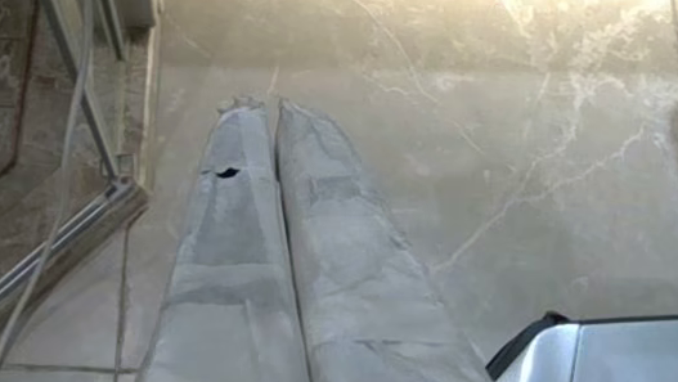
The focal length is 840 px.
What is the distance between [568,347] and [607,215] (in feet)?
1.05

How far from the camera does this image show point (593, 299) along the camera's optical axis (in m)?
0.83

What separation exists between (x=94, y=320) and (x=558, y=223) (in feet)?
1.50

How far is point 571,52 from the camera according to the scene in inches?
36.06

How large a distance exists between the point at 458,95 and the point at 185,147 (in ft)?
0.94

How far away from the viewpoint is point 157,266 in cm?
77.8

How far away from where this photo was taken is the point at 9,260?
735 mm

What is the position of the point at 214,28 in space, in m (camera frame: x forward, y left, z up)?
(0.871, 0.139, 0.173)

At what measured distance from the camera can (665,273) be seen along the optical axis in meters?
0.85

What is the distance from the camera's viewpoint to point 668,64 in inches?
36.44

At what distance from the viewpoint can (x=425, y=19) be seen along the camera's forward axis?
907mm

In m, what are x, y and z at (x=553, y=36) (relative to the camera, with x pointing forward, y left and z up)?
(0.919, -0.218, 0.163)

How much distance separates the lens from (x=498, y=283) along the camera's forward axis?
2.686 feet

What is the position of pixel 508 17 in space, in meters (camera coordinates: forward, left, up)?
(0.921, -0.172, 0.186)

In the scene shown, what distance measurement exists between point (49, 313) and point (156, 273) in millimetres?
107

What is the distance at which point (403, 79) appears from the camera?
2.886ft
